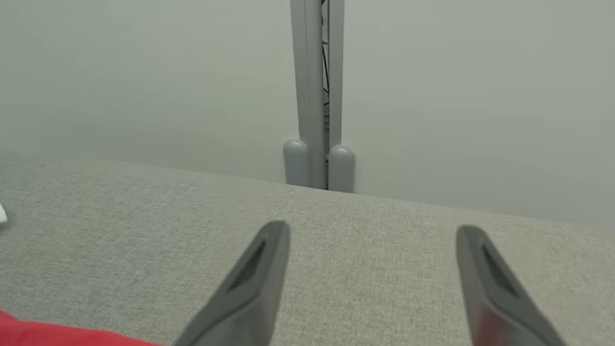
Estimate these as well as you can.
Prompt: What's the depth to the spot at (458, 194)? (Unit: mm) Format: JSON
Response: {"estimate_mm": 611}

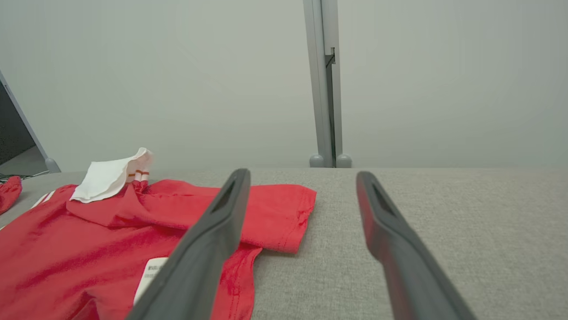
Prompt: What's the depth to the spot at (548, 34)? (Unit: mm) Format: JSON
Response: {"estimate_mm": 444}

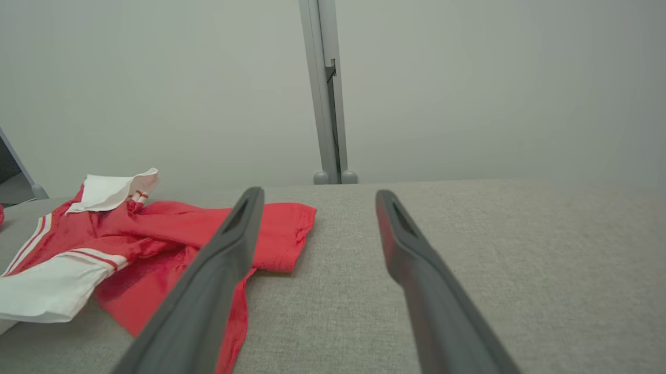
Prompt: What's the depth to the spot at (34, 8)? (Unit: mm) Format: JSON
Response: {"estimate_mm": 583}

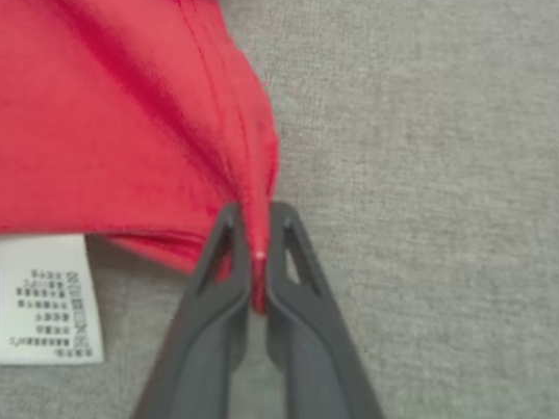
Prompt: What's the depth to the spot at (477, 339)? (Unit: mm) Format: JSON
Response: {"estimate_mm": 117}

